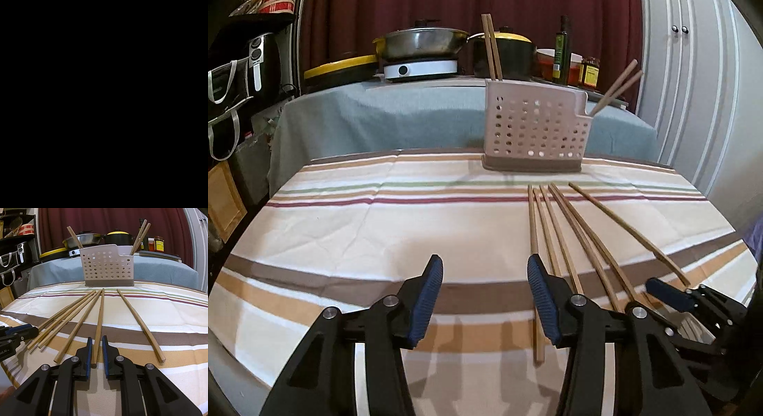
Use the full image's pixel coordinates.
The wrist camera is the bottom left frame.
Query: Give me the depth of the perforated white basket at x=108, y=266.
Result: Roughly 0.30m.
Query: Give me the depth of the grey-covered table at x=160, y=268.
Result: Roughly 0.42m.
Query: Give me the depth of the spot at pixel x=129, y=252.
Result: Roughly 0.30m.
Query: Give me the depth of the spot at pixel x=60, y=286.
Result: Roughly 0.42m.
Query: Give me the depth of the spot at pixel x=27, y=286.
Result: Roughly 0.69m.
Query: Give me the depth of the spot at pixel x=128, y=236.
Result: Roughly 0.52m.
